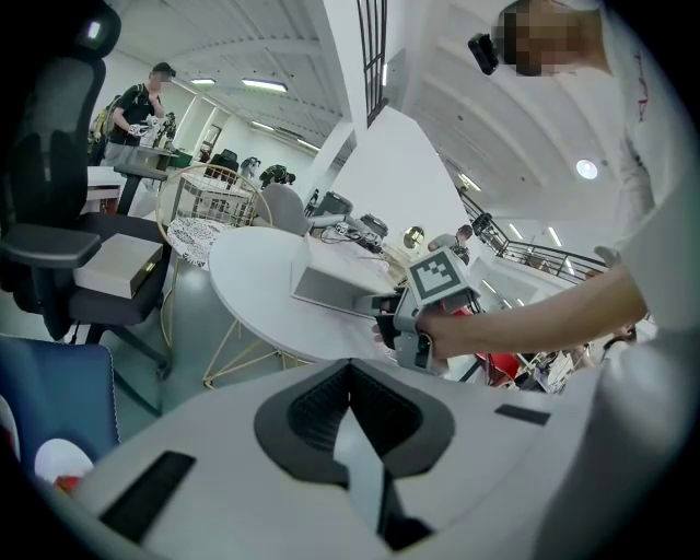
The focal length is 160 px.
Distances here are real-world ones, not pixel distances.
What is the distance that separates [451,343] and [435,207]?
13.028 ft

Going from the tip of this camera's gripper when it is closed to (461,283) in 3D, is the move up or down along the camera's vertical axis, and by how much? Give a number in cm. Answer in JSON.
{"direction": "up", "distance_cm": 4.9}

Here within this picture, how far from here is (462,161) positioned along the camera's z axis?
484.8 cm

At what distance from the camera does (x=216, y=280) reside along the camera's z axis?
7.96 inches

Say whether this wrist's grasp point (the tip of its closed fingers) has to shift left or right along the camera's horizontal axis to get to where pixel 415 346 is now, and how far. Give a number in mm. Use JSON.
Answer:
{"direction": "right", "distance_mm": 76}

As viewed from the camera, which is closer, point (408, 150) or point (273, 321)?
point (273, 321)

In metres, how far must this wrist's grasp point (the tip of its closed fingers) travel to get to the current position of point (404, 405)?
0.052

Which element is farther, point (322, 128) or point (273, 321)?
point (322, 128)

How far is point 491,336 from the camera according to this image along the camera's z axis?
15.1cm

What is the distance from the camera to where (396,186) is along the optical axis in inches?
128.73

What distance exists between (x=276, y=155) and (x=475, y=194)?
25.923 ft

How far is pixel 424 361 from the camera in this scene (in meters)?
0.197

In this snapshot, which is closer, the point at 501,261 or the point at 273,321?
the point at 273,321

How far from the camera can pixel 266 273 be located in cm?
29.3

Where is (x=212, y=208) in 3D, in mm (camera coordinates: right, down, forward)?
(-1419, -744, 1331)

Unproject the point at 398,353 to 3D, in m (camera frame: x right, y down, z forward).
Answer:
(0.068, 0.105, 0.218)

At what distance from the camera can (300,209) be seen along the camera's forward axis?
3.345 feet

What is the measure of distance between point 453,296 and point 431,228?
12.590 feet

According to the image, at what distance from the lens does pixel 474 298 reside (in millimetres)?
186

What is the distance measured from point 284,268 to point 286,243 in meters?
0.159

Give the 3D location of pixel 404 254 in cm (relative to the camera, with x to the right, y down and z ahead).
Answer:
(121.3, -59.2, 361.4)

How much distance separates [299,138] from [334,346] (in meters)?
6.780

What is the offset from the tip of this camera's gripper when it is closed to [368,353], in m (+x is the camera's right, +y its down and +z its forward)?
(0.021, 0.070, 0.152)

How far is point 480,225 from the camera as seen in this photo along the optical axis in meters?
4.635

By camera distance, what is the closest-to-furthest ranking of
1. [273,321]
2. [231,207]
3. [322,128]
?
1. [273,321]
2. [231,207]
3. [322,128]

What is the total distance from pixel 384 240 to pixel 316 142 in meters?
4.410

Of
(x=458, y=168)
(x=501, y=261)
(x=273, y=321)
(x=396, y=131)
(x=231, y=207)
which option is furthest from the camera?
(x=458, y=168)
